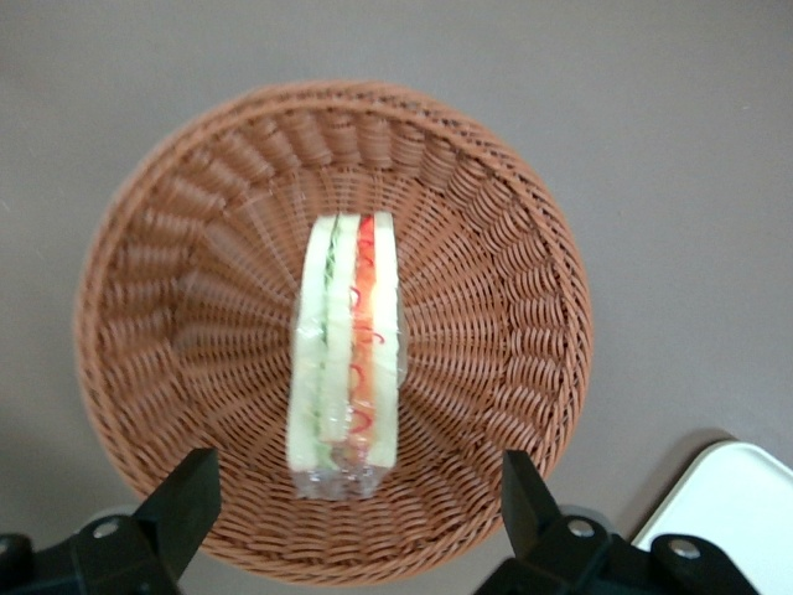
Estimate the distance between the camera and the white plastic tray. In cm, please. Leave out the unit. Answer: 35.5
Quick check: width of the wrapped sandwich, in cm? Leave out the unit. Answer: 5.2
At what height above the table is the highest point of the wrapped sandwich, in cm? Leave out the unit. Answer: 13.1
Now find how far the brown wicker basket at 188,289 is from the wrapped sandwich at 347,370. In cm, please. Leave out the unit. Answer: 14.4
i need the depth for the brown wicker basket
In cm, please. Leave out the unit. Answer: 30.5
